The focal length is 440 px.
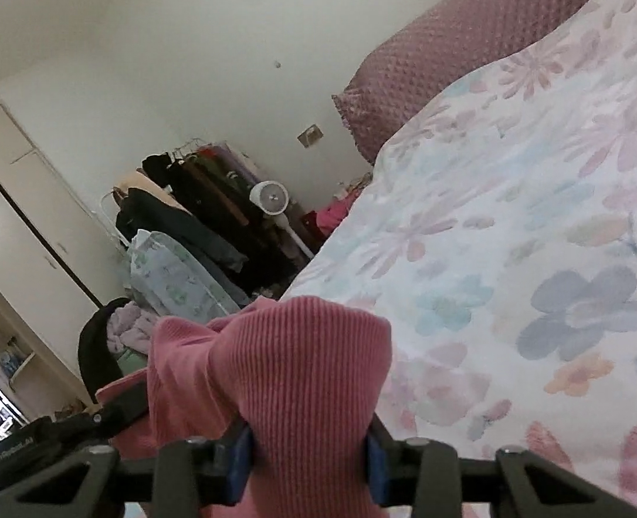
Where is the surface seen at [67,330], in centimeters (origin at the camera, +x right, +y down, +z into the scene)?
(-156.3, 40.2, 241.6)

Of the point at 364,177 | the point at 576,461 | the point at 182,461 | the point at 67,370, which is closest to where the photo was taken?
the point at 182,461

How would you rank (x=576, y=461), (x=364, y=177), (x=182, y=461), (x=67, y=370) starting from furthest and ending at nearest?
(x=364, y=177) > (x=67, y=370) > (x=576, y=461) > (x=182, y=461)

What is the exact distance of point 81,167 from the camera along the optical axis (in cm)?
281.8

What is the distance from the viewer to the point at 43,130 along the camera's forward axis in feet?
8.886

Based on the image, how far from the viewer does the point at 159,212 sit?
2.484m

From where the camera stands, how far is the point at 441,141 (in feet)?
5.557

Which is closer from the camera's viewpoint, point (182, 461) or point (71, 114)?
point (182, 461)

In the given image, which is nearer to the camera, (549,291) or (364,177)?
(549,291)

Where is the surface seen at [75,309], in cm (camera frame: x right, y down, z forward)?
(-153.6, 27.8, 249.3)

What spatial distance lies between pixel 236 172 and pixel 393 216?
6.057ft

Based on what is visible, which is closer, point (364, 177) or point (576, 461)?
point (576, 461)

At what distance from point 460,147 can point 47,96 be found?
3.015 m

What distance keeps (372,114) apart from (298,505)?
93.92 inches

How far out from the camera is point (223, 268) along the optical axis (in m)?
2.594

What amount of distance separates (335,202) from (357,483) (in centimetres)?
267.7

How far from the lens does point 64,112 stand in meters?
2.856

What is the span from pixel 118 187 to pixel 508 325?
8.671ft

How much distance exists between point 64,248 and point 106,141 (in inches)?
36.41

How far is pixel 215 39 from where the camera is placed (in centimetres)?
274.5

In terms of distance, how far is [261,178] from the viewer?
3.096 metres

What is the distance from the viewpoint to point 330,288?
1.232m

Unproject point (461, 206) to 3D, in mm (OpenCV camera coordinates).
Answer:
(348, -134, 1042)
